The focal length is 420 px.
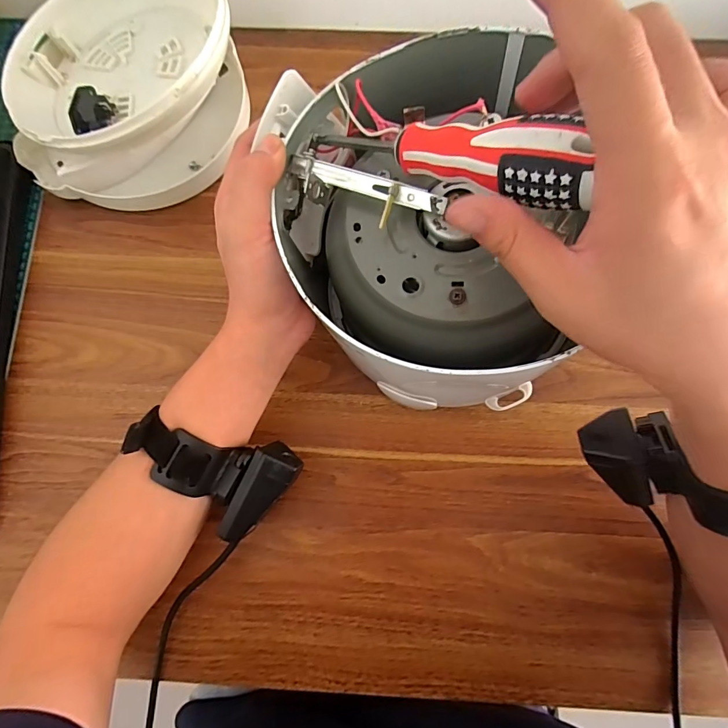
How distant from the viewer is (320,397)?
36.1 cm

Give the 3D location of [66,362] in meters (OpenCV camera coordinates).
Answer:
(-0.262, -0.001, 0.372)

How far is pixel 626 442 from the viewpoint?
0.780 ft

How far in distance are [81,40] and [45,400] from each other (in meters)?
0.348

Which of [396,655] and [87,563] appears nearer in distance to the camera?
[87,563]

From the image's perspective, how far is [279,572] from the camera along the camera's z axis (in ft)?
1.098

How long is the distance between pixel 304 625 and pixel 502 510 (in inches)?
7.06

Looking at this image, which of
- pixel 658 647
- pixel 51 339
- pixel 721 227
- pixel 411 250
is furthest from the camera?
pixel 51 339

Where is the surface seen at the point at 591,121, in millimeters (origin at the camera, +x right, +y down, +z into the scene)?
(75, -80, 140)

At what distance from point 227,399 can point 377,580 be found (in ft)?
0.612

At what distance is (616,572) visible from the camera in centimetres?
32.8

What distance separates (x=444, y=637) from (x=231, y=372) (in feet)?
0.841

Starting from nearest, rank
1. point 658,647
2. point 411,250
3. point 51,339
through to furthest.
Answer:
point 411,250
point 658,647
point 51,339

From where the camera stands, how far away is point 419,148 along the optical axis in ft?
0.693

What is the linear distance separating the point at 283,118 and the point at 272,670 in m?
0.392

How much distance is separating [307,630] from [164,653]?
0.111 meters

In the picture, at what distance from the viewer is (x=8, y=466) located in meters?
0.355

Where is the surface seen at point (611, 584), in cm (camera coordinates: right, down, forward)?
(19.2, 17.1, 32.7)

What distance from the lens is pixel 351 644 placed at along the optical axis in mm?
323

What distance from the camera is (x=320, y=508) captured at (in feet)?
1.124

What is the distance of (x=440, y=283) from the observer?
0.244 m

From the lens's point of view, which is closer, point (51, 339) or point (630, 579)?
point (630, 579)

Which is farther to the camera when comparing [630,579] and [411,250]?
[630,579]
